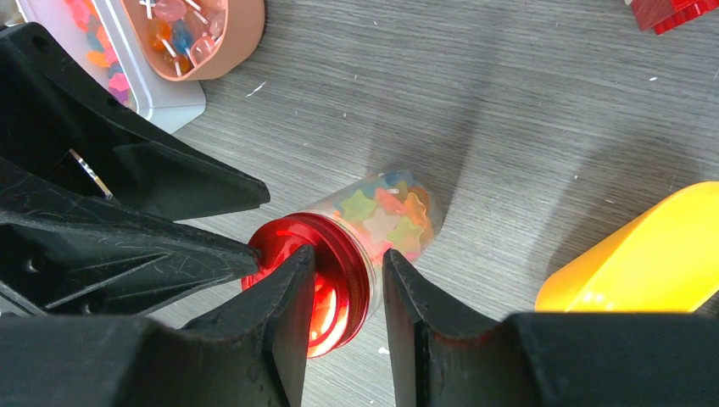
> how far away is pixel (427, 221) from the camera in this shot
A: 14 centimeters
B: 23 centimeters
C: 36 centimeters
B
> how far away is the white tray seen at (140, 85) from the camera in this shot
A: 28 centimeters
B: 17 centimeters
C: 45 centimeters
D: 10 centimeters
A
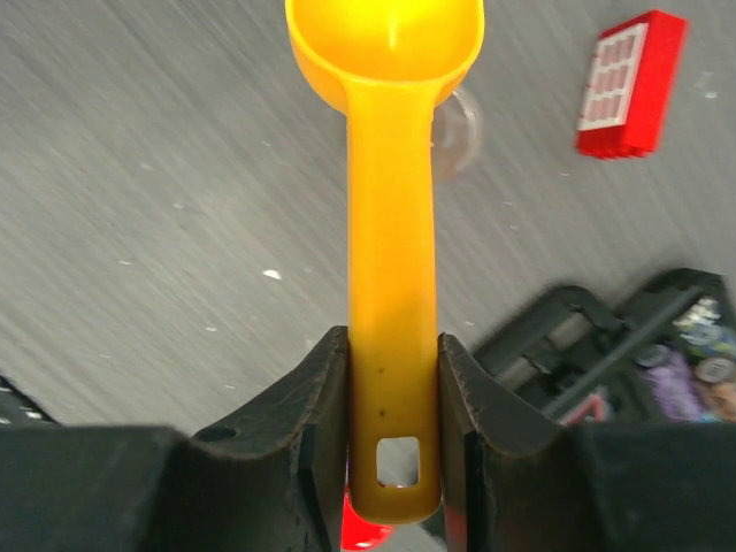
> how far away is the yellow plastic scoop seen at (390, 173) from the camera in this shot
A: 4 centimeters
B: 6 centimeters
C: 8 centimeters
D: 13 centimeters
D
> how far away is pixel (481, 32) from the camera in this shot
A: 9 centimeters
B: 15 centimeters
B
